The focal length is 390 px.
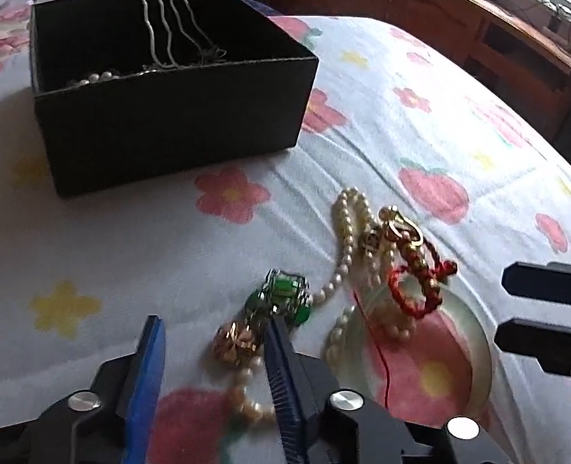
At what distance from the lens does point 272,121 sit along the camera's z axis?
0.617 ft

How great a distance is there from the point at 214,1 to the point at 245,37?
4.4cm

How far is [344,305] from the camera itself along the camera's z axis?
0.514 feet

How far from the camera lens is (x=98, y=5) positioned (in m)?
0.194

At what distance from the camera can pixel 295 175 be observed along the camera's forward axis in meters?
0.201

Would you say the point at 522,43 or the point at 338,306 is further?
the point at 522,43

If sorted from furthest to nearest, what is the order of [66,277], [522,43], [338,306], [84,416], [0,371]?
[522,43], [338,306], [66,277], [0,371], [84,416]

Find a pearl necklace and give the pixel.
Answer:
(348, 235)

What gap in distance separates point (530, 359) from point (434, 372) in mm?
64

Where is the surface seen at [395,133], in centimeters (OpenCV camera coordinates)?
(7.5, -6.5, 25.2)

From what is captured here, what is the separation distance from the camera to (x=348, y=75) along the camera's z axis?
0.964ft

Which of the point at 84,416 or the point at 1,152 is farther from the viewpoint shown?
the point at 1,152

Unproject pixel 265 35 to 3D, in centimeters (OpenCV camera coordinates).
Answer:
(-0.8, -10.9, 19.9)

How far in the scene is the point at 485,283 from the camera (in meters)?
0.184

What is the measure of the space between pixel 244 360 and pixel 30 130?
0.171 meters

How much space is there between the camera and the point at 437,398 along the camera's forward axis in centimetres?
13.9

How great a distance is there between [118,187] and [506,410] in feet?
0.671

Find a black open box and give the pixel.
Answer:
(174, 100)

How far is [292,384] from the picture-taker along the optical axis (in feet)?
0.286

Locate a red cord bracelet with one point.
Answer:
[420,279]
